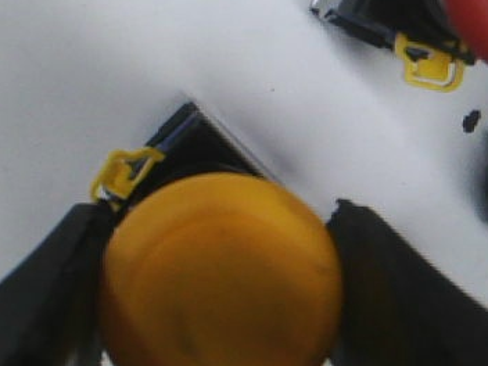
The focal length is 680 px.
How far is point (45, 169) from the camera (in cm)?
17.0
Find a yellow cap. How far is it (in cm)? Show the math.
Position in the image: (221, 298)
Endpoints: (100, 296), (341, 296)
Apparent span = 341 - 100 = 241 px
Real span ~ 3.9 cm
Depth = focal length * real span / apparent span = 680 * 3.9 / 241 = 11.0 cm
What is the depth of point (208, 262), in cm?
10.5
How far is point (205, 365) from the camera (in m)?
0.105
